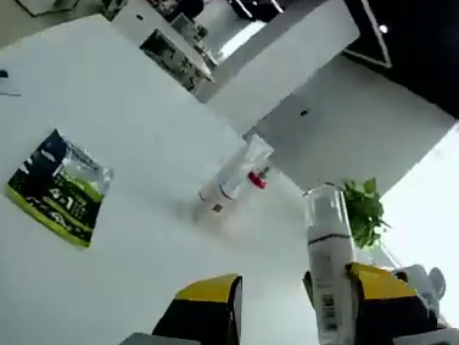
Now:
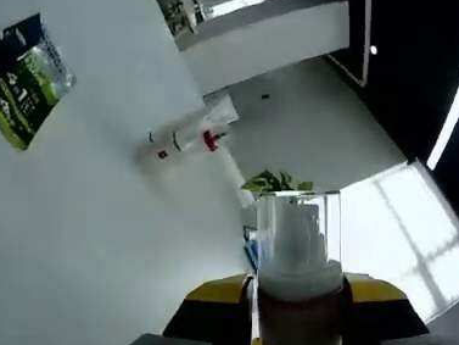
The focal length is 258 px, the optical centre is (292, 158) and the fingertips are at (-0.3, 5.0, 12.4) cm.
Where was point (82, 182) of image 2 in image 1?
[148, 256]
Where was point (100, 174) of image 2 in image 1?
[163, 244]
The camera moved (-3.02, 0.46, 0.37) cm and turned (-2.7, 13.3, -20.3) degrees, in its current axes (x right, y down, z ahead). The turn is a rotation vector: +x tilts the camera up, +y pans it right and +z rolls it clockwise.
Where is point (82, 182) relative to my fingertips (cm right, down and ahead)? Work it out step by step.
In image 1: (148, 256)
Lens distortion: too large to triangulate
Depth by eye ≈ 21.1 cm
Right of the camera ≈ -23.0 cm
Down from the camera ≈ 2.5 cm
Offset = (right, down, depth) − fingertips = (-23.0, 2.5, 21.1) − (-0.3, 5.0, 12.4) = (-22.7, -2.5, 8.7) cm
Between the fingers? no
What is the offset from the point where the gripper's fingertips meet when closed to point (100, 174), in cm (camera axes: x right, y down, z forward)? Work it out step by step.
In image 1: (163, 244)
Lens distortion: too large to triangulate
Depth by eye ≈ 25.2 cm
Right of the camera ≈ -23.7 cm
Down from the camera ≈ 2.0 cm
Offset = (right, down, depth) − fingertips = (-23.7, 2.0, 25.2) − (-0.3, 5.0, 12.4) = (-23.4, -3.0, 12.8) cm
Between the fingers? no
